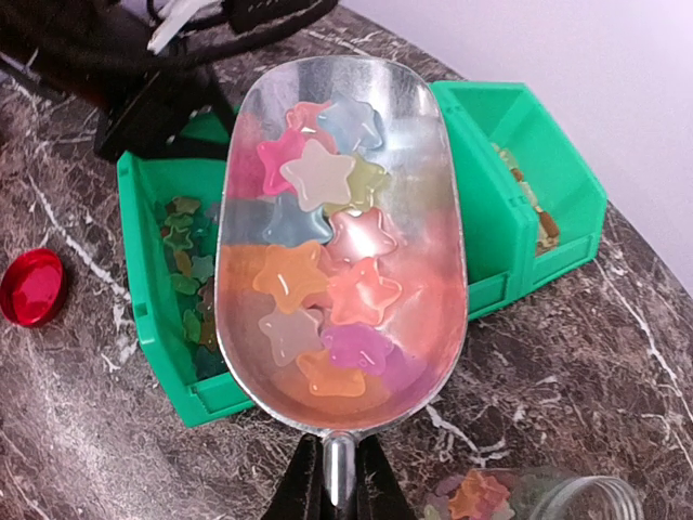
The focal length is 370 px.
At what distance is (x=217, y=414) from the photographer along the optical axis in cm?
18.7

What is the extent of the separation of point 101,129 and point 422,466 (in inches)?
11.18

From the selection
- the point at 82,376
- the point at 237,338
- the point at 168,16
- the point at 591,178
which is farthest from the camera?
the point at 591,178

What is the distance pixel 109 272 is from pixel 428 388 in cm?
25.7

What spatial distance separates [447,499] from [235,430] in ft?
0.477

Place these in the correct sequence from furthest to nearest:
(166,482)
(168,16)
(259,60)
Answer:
(259,60) > (166,482) > (168,16)

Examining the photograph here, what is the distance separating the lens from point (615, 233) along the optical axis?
1.183ft

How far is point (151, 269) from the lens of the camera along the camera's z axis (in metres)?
0.182

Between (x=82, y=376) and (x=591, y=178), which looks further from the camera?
(x=591, y=178)

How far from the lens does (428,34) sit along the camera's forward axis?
0.487 m

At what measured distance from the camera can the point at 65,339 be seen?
0.215m

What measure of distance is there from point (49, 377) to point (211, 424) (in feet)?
0.417

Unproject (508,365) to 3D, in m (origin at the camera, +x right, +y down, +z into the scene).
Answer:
(0.135, 0.082, 0.261)

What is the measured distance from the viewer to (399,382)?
0.082 metres

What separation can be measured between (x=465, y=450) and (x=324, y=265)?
0.209 metres

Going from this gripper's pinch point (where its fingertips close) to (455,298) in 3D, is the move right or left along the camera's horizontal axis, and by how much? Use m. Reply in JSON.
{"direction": "right", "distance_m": 0.028}

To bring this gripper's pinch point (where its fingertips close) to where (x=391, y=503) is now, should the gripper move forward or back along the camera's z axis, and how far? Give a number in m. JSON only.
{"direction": "back", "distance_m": 0.033}

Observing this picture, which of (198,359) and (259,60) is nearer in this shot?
(198,359)

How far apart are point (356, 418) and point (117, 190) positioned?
0.984 ft

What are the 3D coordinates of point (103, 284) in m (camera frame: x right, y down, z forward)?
(-0.175, 0.018, 0.241)

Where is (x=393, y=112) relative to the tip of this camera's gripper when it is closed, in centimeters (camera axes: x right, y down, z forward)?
(1.6, -9.5, 0.7)

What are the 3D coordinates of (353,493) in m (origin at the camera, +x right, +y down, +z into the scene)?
(0.003, 0.047, 0.065)

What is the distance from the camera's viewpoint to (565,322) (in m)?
0.288

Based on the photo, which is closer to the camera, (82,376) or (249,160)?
(249,160)

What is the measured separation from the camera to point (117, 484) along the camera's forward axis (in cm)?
17.8

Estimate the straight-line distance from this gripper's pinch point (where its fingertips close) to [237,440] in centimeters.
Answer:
14.5

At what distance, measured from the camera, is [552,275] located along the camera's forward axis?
0.277 meters
